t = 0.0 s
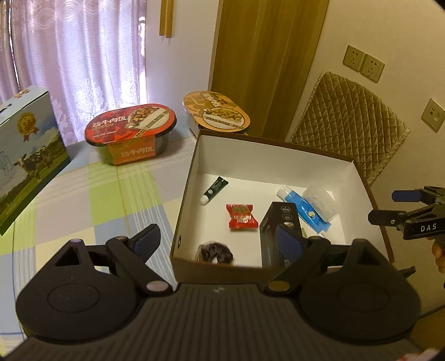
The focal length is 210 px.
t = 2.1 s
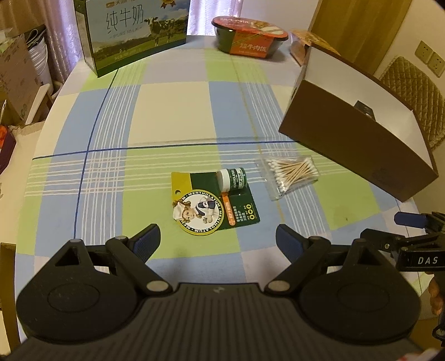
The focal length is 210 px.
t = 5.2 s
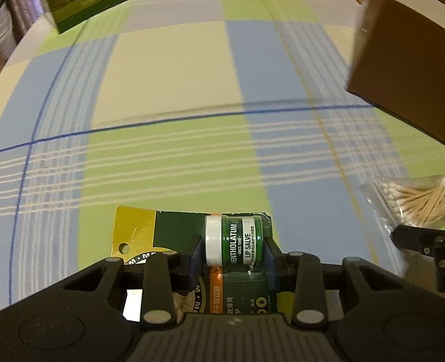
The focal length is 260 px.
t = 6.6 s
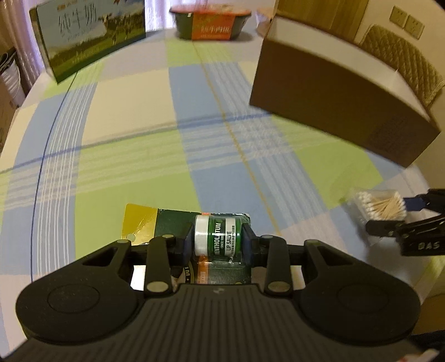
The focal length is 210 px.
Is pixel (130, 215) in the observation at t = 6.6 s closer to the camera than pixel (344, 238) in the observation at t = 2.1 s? yes
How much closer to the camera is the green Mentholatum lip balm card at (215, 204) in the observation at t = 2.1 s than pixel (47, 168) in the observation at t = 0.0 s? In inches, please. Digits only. 3.1
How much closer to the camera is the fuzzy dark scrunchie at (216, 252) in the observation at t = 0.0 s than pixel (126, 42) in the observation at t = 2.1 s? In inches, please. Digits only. 2.4
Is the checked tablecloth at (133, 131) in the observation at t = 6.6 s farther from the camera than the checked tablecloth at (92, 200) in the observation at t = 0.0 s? no
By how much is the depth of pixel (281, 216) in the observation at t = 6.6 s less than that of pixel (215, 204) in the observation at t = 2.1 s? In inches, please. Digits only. 2.2
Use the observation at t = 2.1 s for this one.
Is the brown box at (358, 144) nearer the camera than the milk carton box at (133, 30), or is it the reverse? brown box
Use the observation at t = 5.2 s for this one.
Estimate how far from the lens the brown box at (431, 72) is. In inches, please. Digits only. 6.8
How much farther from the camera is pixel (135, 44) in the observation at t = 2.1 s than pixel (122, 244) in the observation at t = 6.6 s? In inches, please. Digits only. 12.0
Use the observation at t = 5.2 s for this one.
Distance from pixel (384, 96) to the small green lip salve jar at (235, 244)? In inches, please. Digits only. 8.8
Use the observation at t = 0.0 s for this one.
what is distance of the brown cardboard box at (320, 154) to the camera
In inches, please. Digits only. 15.3
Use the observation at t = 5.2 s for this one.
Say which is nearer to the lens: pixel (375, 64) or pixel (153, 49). pixel (375, 64)
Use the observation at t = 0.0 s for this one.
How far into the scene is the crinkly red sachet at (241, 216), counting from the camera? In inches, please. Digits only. 14.0
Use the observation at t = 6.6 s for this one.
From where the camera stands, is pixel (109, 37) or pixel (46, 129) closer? pixel (46, 129)
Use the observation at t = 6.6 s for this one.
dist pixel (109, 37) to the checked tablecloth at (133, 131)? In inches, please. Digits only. 12.5
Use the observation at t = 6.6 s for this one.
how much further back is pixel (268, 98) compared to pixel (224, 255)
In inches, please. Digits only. 6.2
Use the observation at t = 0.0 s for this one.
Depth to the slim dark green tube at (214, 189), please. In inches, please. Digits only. 16.5
